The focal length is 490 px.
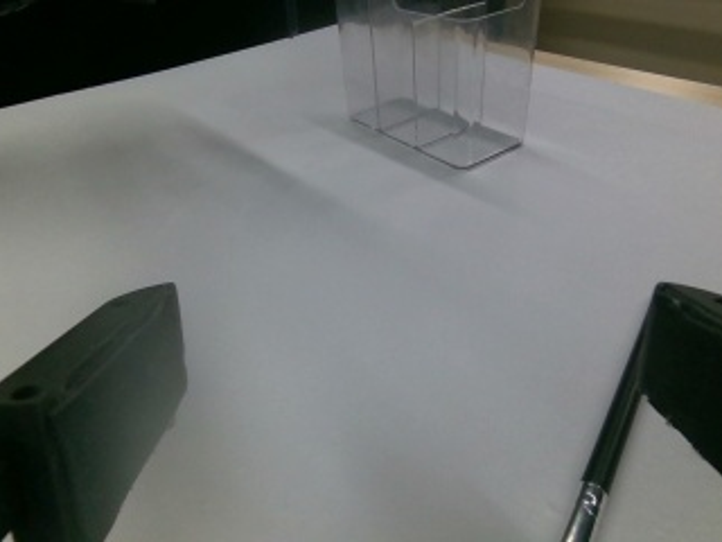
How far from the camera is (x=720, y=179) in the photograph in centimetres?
26.0

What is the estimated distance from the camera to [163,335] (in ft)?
0.226

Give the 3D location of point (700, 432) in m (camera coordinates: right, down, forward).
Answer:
(0.054, 0.026, 0.076)

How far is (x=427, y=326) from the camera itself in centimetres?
19.6

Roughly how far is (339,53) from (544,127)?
0.279 m

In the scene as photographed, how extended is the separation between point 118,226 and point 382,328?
177 millimetres

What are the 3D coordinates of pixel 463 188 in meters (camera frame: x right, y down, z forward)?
(0.059, -0.047, 0.278)

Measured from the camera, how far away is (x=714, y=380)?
0.072 meters

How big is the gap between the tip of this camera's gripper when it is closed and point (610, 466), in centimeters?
8.3

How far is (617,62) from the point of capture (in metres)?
1.329

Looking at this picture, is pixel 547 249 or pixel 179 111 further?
pixel 179 111

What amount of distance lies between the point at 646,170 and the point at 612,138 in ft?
0.141

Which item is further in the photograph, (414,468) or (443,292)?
(443,292)

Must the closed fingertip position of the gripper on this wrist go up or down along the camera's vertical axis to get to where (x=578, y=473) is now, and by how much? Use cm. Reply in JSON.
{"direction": "down", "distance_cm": 5.1}

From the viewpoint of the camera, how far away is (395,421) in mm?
163

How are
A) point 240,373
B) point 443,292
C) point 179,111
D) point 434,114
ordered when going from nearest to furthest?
point 240,373 → point 443,292 → point 434,114 → point 179,111

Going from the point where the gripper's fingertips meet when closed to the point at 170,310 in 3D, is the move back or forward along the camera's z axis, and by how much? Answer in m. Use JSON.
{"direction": "back", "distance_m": 0.040}

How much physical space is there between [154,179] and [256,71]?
22.7 cm

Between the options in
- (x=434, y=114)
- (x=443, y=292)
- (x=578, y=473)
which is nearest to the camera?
(x=578, y=473)

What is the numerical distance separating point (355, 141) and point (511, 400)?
0.231 m

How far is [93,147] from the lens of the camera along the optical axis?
1.244 ft

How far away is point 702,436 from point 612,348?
0.108 meters

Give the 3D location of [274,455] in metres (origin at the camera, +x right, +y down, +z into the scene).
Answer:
(-0.028, 0.059, 0.158)

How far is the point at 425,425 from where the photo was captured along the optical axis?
160 millimetres

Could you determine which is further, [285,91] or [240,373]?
[285,91]

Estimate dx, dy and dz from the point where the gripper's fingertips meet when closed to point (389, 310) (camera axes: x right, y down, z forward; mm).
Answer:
(2, 8, 93)

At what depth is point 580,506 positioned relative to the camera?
134 millimetres
